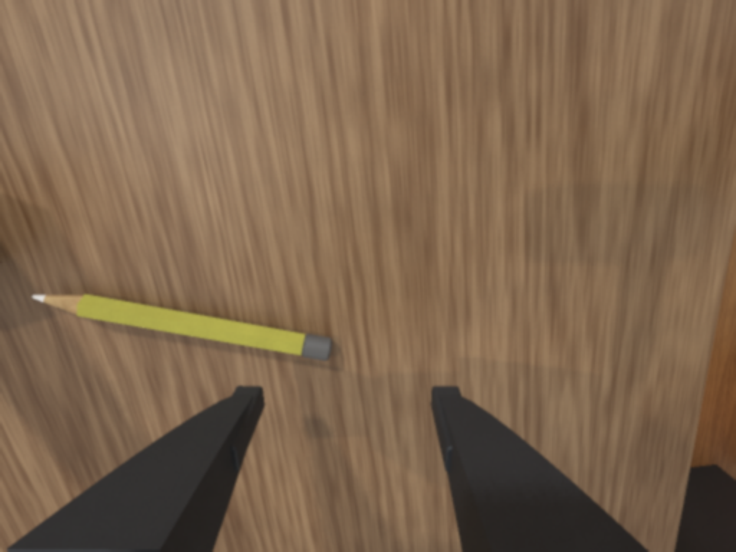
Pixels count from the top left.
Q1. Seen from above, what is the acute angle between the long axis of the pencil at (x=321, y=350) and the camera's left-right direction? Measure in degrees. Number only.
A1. 13

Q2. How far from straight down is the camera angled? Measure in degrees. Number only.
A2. 17

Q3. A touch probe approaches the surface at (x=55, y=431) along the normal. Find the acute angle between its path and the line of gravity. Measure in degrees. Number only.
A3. 0

